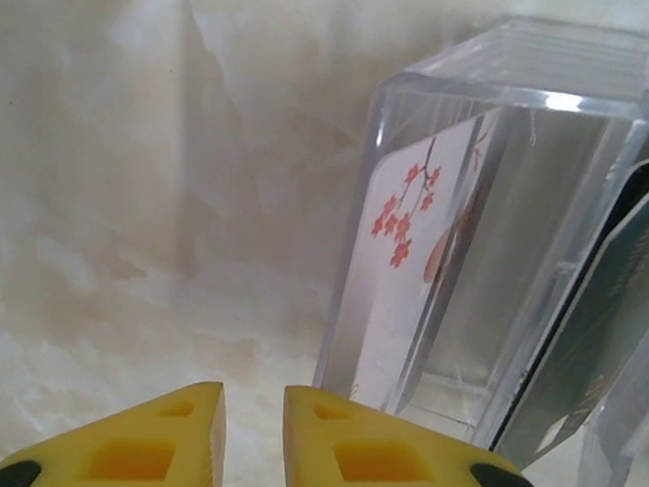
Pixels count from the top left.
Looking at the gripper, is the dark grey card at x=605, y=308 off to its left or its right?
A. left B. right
B

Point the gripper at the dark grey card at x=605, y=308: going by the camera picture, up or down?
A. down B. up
B

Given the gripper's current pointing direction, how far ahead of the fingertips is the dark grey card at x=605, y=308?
11 mm

